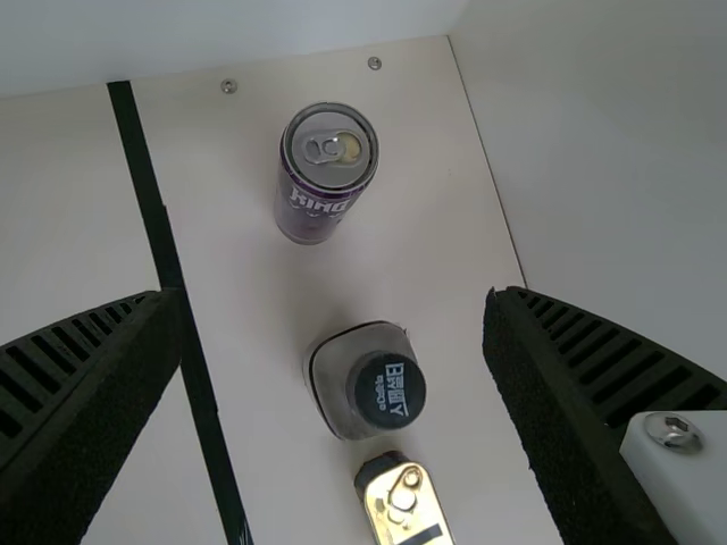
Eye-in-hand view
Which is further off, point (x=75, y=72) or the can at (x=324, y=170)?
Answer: I think point (x=75, y=72).
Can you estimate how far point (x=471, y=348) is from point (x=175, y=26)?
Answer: Approximately 36.2 centimetres.
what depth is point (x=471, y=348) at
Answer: 41.4 centimetres or so.
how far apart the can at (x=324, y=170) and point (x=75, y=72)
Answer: The distance is about 25.1 centimetres.
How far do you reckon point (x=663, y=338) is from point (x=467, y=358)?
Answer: Somewhere around 15.8 centimetres.
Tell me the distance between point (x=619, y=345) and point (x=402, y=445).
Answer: Just about 33.6 centimetres.
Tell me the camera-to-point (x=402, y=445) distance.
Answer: 38.9 centimetres.
